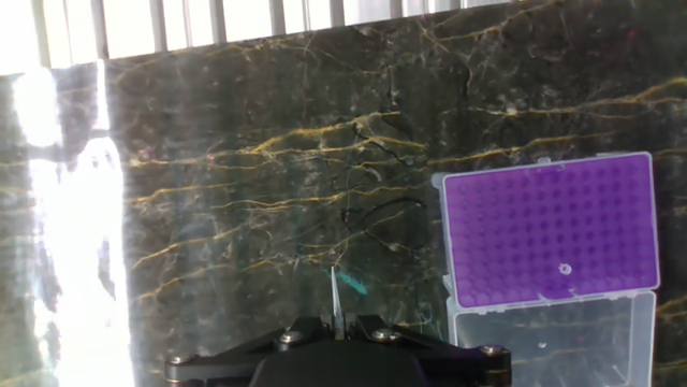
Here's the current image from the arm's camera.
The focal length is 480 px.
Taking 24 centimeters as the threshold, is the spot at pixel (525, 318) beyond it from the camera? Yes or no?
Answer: yes
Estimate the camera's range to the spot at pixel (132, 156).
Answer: about 33.0 centimeters
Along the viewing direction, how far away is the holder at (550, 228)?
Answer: about 28.9 centimeters
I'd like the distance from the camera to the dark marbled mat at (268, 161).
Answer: about 33.0 centimeters
